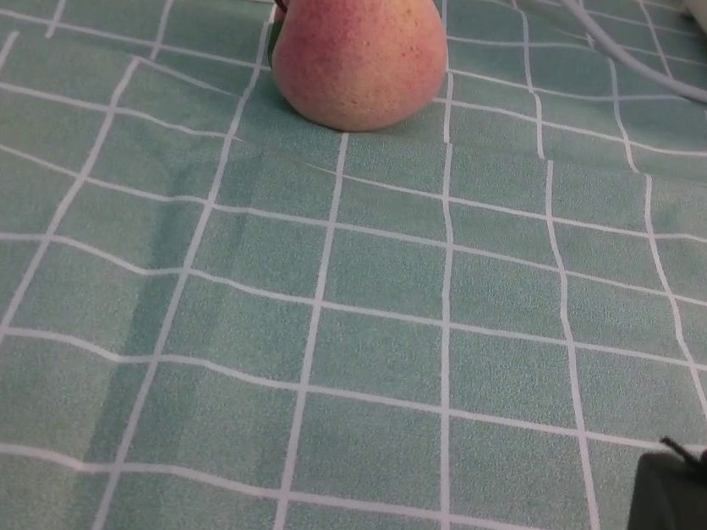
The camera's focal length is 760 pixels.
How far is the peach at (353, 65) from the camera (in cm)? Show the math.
Real size ≈ 7.5 cm
Endpoints: (271, 65), (446, 65)
Apparent size = 446 - 271 = 175 px
Distance from the camera = focal length · real size / apparent size = 760 · 7.5 / 175 = 32.6 cm
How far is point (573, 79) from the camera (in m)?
0.43
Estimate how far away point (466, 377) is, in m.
0.26
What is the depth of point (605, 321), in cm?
29.6
